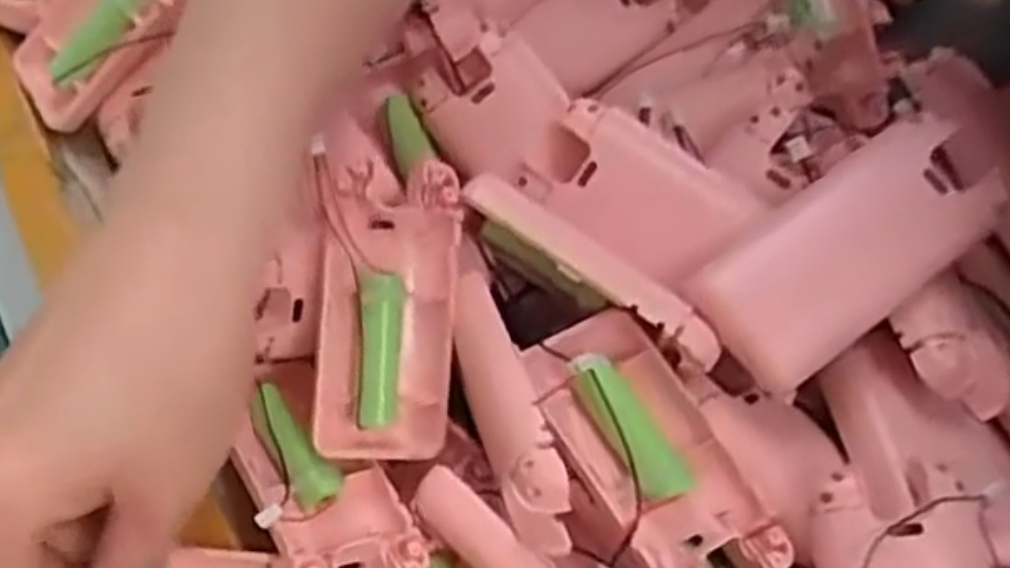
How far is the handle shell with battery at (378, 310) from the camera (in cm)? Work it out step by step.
Edges: (358, 119), (356, 463)
Actual size ≈ 11.0 cm
Apparent size = sqrt((358 - 356)^2 + (463 - 119)^2) = 344 px
Focal length ≈ 1070 px
Distance from the camera = focal length * actual size / apparent size = 1070 * 11.0 / 344 = 34.2 cm
